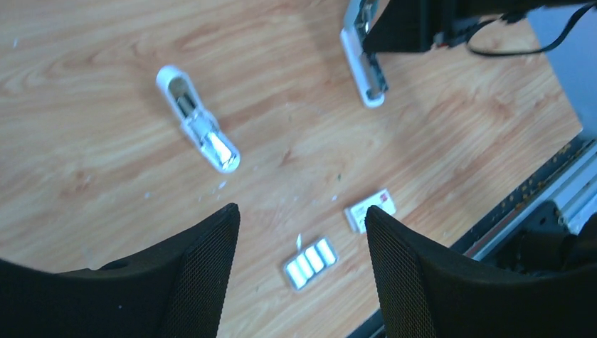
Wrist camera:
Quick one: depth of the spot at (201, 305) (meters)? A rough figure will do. About 0.10 m
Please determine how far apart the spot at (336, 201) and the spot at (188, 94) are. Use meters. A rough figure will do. About 0.19 m
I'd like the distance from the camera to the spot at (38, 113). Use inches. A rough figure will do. About 11 in
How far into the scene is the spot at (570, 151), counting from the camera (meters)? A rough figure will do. About 0.52 m
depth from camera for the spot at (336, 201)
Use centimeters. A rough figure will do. About 35 cm
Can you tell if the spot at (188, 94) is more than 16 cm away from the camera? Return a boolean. True
